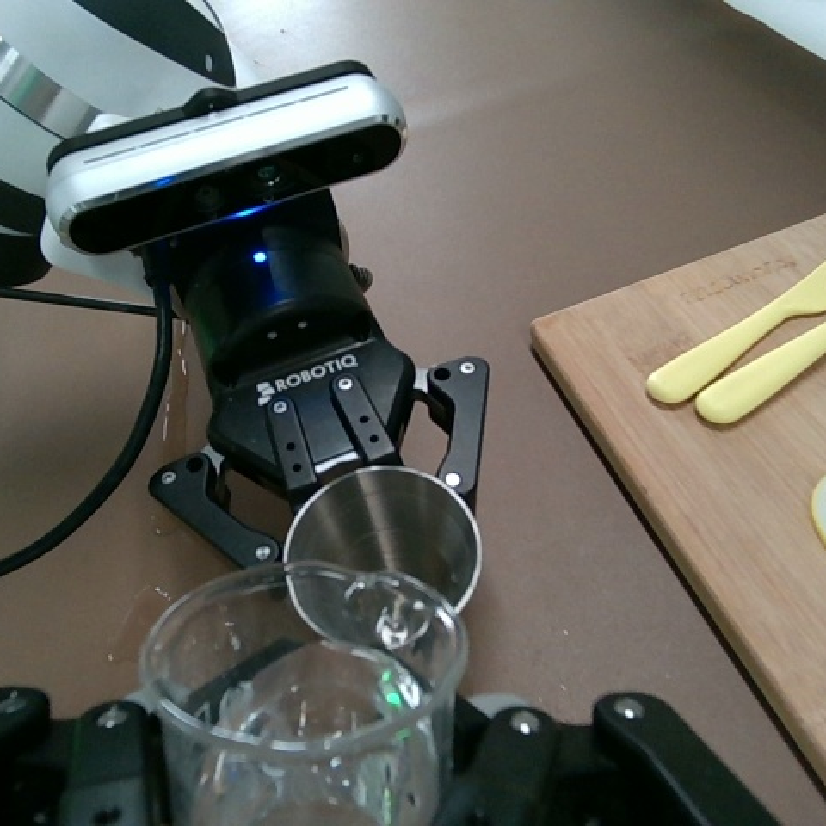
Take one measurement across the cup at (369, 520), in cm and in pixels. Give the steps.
Actual size ≈ 4.9 cm
Edges: (307, 503), (480, 553)
Size in the image = sqrt((480 - 307)^2 + (553 - 503)^2) = 180 px
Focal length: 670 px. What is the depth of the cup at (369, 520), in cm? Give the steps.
Depth = focal length * actual size / size in the image = 670 * 4.9 / 180 = 18.2 cm
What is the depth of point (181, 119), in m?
0.210
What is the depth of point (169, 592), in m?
0.344
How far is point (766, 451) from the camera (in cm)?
30.4
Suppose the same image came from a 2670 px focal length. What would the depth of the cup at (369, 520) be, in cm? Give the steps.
Depth = focal length * actual size / size in the image = 2670 * 4.9 / 180 = 72.7 cm
